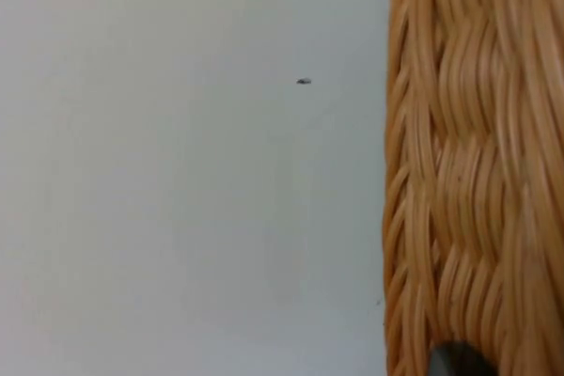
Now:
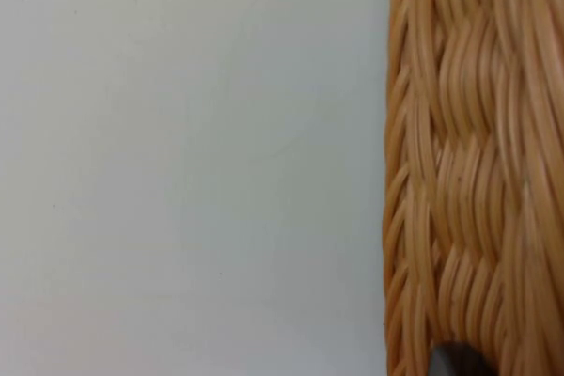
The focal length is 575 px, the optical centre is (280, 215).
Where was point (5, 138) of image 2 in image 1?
out of view
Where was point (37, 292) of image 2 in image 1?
out of view
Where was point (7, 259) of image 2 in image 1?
out of view
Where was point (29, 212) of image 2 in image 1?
out of view
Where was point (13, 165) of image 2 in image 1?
out of view
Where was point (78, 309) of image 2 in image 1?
out of view
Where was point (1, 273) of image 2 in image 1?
out of view
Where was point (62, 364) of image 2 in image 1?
out of view
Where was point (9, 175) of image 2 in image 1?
out of view
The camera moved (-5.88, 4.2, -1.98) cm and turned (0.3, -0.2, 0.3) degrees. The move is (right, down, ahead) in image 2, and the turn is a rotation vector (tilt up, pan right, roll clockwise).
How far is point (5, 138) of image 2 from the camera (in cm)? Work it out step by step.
In image 1: out of view, so can't triangulate
Estimated depth ≈ 20.7 cm
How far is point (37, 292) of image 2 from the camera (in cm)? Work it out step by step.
In image 1: out of view, so can't triangulate
Estimated depth ≈ 21.3 cm
